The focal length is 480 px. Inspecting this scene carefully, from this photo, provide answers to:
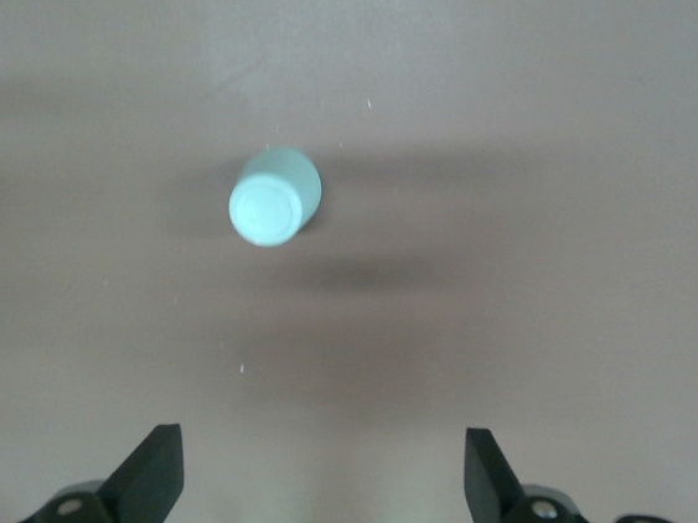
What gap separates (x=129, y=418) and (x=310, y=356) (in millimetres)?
221

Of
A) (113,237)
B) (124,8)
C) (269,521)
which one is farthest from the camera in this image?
(269,521)

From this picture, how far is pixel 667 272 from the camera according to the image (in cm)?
46.8

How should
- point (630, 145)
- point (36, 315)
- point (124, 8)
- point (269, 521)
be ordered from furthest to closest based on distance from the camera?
point (269, 521)
point (36, 315)
point (630, 145)
point (124, 8)

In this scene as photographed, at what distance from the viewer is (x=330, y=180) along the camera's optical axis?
44.1cm

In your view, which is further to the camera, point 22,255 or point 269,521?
point 269,521

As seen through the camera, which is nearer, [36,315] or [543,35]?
[543,35]

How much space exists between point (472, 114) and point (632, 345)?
301 mm

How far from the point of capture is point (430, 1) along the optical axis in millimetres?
388

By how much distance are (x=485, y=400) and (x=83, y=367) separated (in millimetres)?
436

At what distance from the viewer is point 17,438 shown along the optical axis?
0.549m

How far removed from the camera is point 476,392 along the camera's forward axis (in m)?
0.520

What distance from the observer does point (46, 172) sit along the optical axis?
443 millimetres

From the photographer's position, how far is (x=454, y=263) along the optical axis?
0.468m

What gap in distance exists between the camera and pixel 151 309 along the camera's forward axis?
0.490 meters

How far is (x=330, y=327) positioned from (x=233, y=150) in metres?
0.197

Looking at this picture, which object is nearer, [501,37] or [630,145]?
[501,37]

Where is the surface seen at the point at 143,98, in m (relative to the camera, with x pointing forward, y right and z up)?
(0.418, -0.178, 0.141)

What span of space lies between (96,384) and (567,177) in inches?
20.78

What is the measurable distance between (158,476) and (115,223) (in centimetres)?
38.0

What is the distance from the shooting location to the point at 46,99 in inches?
16.54

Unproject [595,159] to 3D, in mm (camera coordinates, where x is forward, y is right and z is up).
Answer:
(430, 225, 93)

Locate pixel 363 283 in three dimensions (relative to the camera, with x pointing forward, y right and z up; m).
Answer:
(0.476, 0.015, -0.022)
